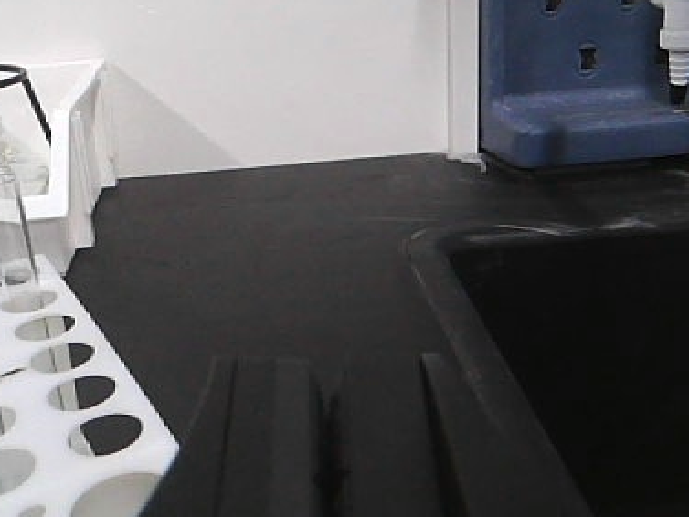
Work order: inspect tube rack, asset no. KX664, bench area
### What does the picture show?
A black countertop with a sink basin on the right, a white rack with round holes and a white bin on the left, and a blue fixture at the back.

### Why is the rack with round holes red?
The rack with round holes is white, not red.

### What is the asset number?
KX664

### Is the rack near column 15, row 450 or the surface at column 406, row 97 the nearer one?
The rack near column 15, row 450

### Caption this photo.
Lab bench beside a sink

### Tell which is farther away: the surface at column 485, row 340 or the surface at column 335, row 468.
The surface at column 485, row 340

